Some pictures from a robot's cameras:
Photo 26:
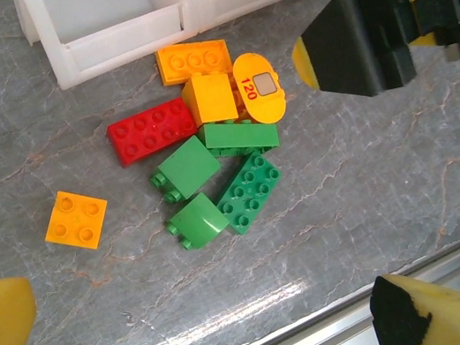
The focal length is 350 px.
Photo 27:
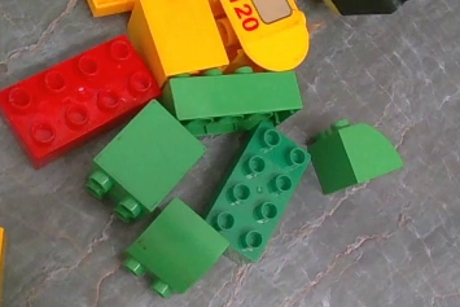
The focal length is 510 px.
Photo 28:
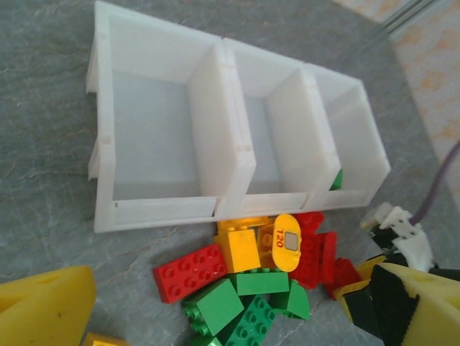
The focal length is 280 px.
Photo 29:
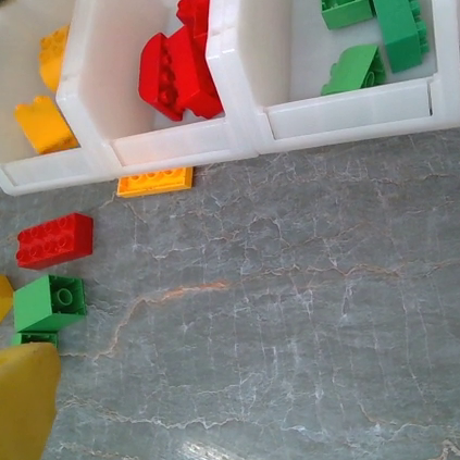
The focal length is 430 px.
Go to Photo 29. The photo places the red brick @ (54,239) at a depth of 338 mm.
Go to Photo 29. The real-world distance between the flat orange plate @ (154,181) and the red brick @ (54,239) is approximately 101 mm.
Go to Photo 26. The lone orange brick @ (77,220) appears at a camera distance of 217 mm.
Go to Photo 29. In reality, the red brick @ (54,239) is 35 mm wide.
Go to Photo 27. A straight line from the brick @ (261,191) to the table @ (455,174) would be 147 mm long.
